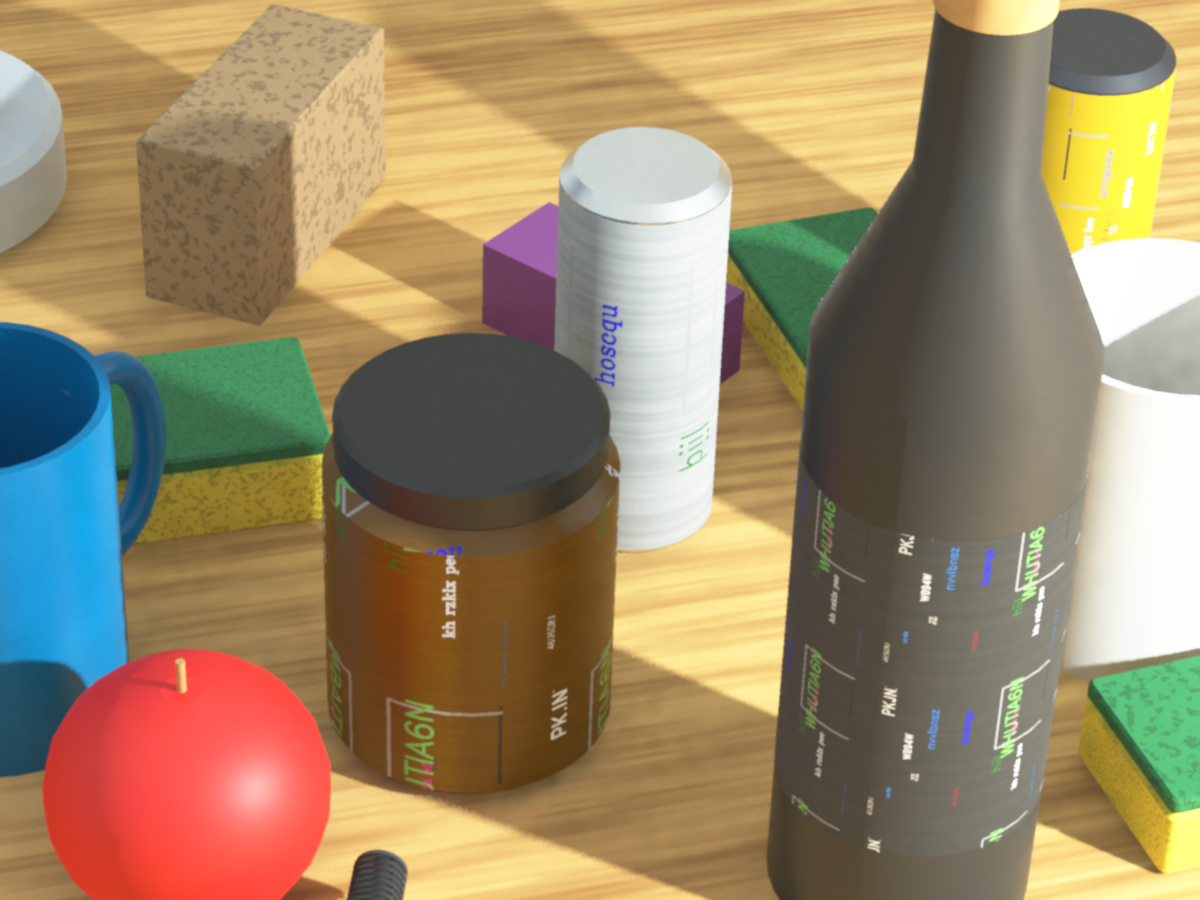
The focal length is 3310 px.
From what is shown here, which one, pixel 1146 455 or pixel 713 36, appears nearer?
pixel 1146 455

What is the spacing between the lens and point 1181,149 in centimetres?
128.9

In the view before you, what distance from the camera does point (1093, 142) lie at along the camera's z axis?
3.529 ft

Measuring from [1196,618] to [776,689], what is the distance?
0.13 metres

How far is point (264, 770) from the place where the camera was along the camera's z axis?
89.5 cm

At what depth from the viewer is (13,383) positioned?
98.6 cm

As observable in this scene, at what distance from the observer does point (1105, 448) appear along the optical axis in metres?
0.98

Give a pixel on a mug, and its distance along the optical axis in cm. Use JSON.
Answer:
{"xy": [65, 527], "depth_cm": 94.0}

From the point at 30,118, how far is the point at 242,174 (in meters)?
0.12

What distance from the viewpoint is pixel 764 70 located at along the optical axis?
1.33 meters

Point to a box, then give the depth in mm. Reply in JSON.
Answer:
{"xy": [262, 163], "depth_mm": 1139}

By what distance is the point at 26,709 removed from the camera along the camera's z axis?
3.176 ft

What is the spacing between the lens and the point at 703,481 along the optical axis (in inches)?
42.07

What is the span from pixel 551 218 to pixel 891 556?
0.35 metres

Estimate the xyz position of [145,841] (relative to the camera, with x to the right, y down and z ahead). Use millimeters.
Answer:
(-122, 105, 887)

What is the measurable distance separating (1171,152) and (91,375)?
502mm

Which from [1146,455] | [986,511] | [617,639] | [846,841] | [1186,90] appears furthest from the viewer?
[1186,90]

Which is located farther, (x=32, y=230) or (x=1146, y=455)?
(x=32, y=230)

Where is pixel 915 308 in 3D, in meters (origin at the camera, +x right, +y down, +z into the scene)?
(0.078, -0.035, 0.817)
